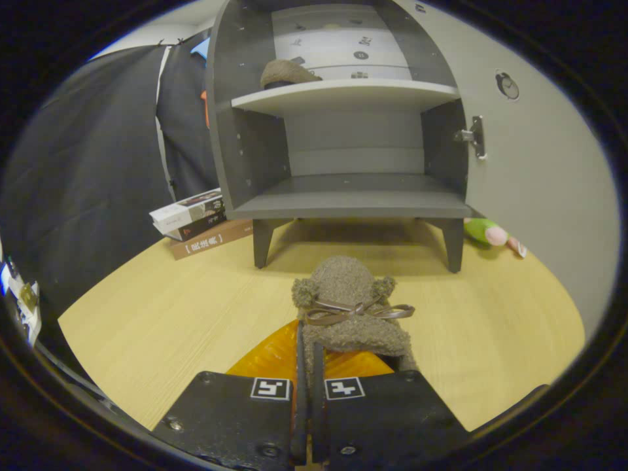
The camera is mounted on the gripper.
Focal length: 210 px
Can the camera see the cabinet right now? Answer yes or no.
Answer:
Yes
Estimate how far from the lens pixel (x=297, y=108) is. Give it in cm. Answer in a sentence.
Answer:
Its depth is about 35.1 centimetres.
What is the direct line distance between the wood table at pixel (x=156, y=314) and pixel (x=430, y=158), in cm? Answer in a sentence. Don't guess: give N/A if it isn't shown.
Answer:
It comes to 63.6 centimetres.
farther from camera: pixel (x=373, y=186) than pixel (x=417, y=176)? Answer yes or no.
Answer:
No
